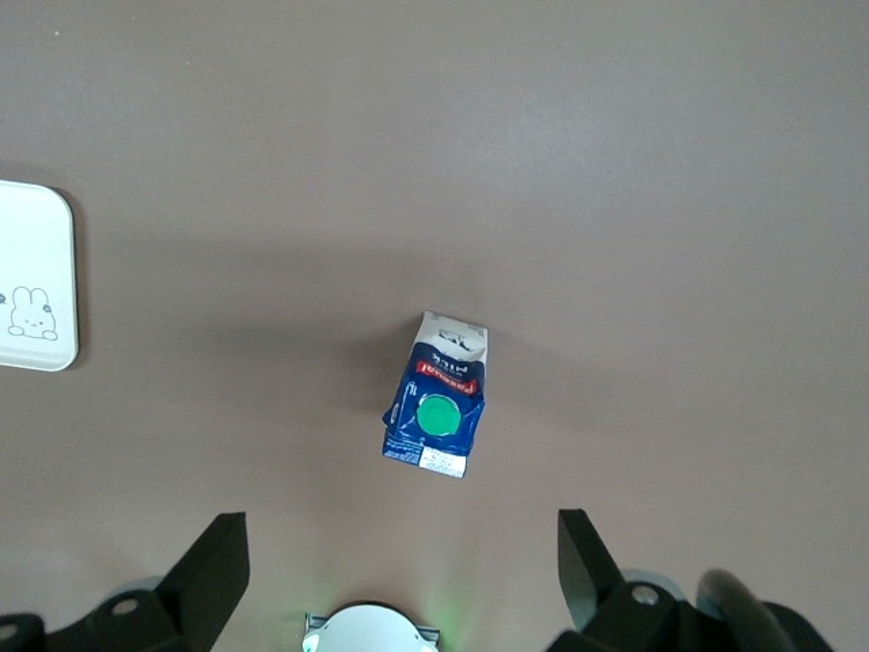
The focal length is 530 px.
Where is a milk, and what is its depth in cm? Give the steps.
Pixel: (437, 408)
Opposite edges: (400, 381), (484, 407)
Apparent size = √((484 - 400)² + (407 - 381)²) = 88 px
True size ≈ 7.3 cm
Depth = focal length × true size / apparent size = 530 × 7.3 / 88 = 44.0 cm
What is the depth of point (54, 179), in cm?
58.6
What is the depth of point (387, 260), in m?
0.59
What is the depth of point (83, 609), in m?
0.74
